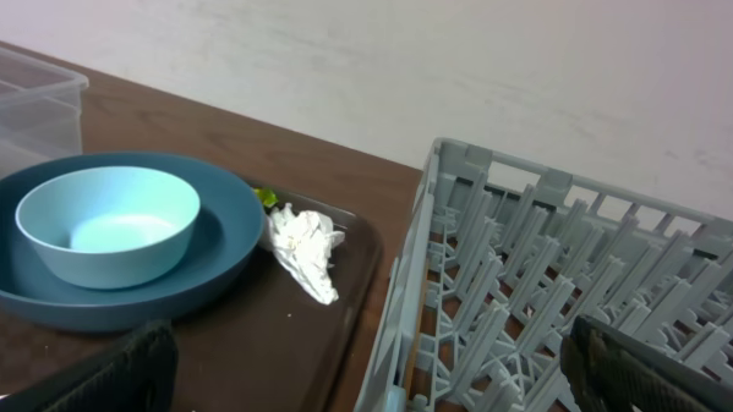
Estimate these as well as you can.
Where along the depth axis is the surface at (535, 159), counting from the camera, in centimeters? 57.5 centimeters
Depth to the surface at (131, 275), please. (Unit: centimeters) 27.7 centimeters
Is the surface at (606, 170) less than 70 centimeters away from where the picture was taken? yes
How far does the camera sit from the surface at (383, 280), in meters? 0.378 meters
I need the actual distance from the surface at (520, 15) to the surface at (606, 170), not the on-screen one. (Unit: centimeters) 24.7 centimeters
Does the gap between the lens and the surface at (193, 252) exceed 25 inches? no
